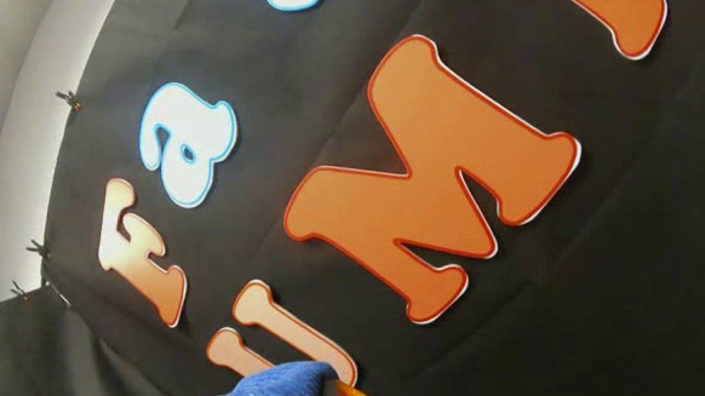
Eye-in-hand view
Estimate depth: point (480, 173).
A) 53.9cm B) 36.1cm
A)
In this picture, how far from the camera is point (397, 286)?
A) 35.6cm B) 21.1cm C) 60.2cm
C)
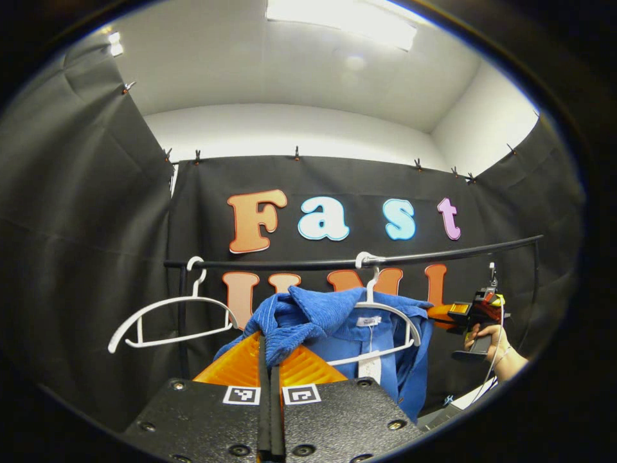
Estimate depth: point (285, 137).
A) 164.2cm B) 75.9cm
A)
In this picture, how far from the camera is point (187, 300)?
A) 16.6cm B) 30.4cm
B)
